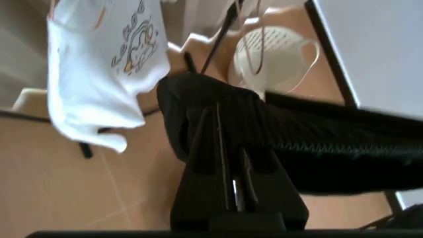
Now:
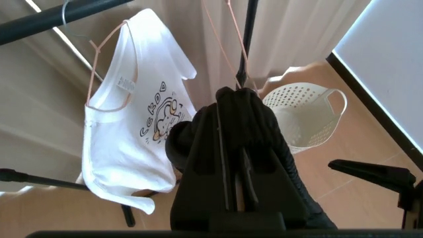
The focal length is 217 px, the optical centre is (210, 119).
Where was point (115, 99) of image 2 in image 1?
[88, 14]
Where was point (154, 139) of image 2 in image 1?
[125, 70]
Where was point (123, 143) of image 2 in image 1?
[95, 74]
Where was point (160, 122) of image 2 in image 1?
[134, 51]
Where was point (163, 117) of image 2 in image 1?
[137, 45]
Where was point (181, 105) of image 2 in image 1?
[157, 33]
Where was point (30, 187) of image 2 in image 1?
out of view
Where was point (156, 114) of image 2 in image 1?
[131, 41]
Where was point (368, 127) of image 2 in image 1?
[325, 81]
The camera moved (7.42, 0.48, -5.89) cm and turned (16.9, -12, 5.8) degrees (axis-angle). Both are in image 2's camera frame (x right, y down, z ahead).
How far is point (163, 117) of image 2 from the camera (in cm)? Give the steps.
In image 1: (137, 45)
Lens distortion: small
Without the rotation = (137, 45) rotated by (-16.9, 12, -5.8) degrees = (184, 118)
Disparity in x = 184 - 163 = 21 px
Pixels from centre = 184 - 210 = -26 px
Depth = (focal length · move right - pixels from centre · move ahead) / disparity = (217 · 7.42 - (-26) · (-5.89)) / 21 = (1610.14 - 153.14) / 21 = 1457 / 21 = 69.4 cm
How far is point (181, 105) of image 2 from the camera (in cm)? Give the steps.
In image 1: (157, 33)
Lens distortion: small
Without the rotation = (157, 33) rotated by (-16.9, 12, -5.8) degrees = (201, 106)
Disparity in x = 201 - 181 = 20 px
Pixels from centre = 201 - 210 = -9 px
Depth = (focal length · move right - pixels from centre · move ahead) / disparity = (217 · 7.42 - (-9) · (-5.89)) / 20 = (1610.14 - 53.01) / 20 = 1557.13 / 20 = 77.9 cm
